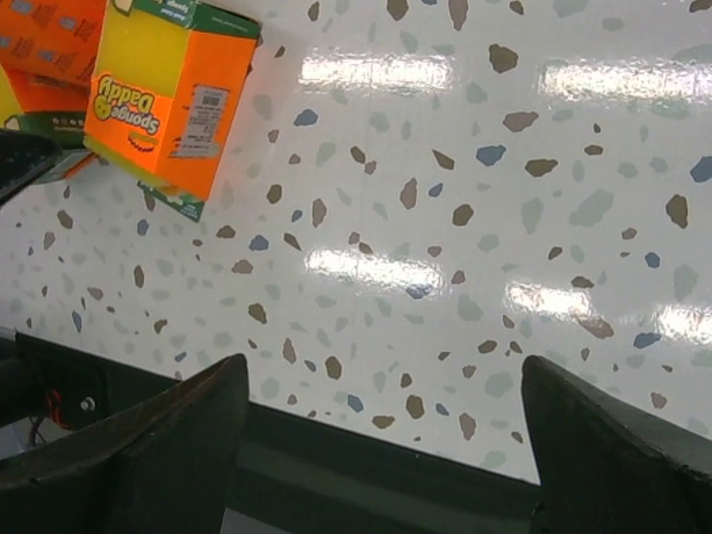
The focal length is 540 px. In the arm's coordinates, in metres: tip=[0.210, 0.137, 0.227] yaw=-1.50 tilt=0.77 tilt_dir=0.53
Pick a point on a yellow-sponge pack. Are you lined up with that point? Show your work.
Yellow-sponge pack: pixel (174, 59)
Where the gripper would land if lowered vertically: (519, 268)
Gap right in the picture ≈ -0.207 m
Gap up in the picture ≈ 0.131 m
Picture right, in the arm's axes = (cos(yaw), sin(yaw)) = (cos(-1.50), sin(-1.50)) = (0.071, -0.997)
Picture up, in the arm's axes = (-sin(yaw), cos(yaw)) = (0.997, 0.071)
Move = gap right × picture right + gap up × picture up = -0.207 × (0.071, -0.997) + 0.131 × (0.997, 0.071) = (0.116, 0.216) m
New position = tip + move = (0.210, 0.137) + (0.116, 0.216) = (0.326, 0.353) m
Length of the move = √(0.116² + 0.216²) = 0.245 m
Lined up (within 0.02 m)? 0.245 ≥ 0.02, so no
